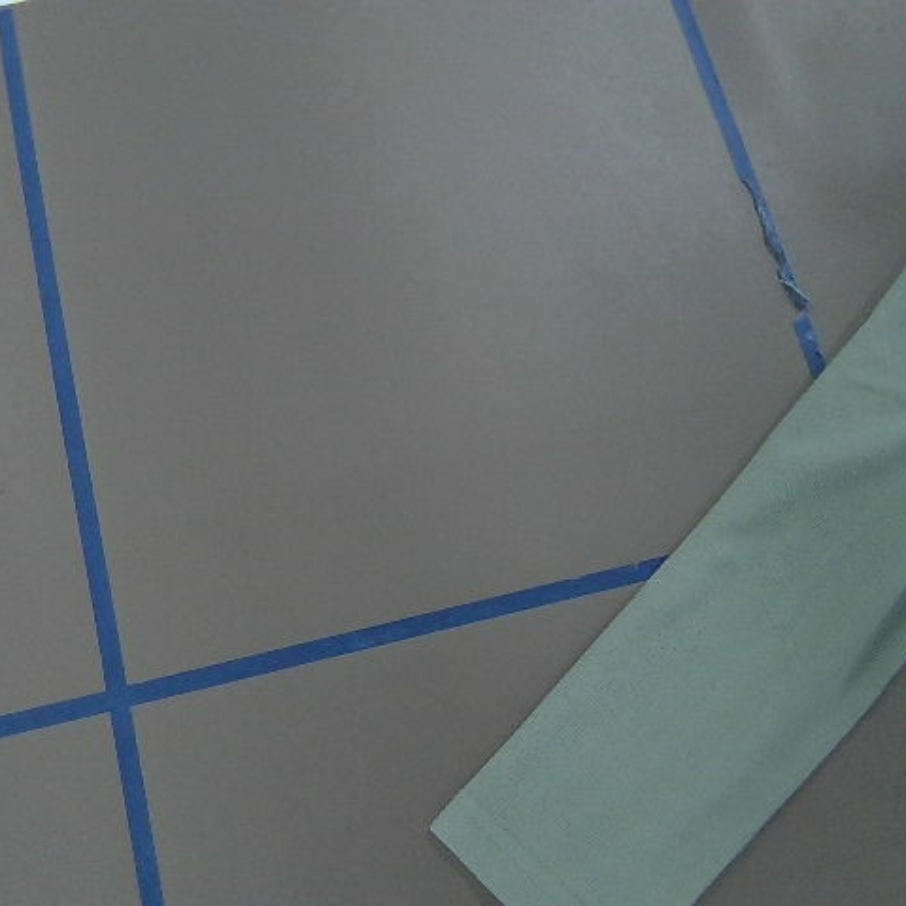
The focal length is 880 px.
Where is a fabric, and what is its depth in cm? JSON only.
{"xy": [776, 623], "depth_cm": 44.9}
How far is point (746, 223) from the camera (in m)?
0.506
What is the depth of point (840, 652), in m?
0.448
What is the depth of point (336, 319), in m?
0.476
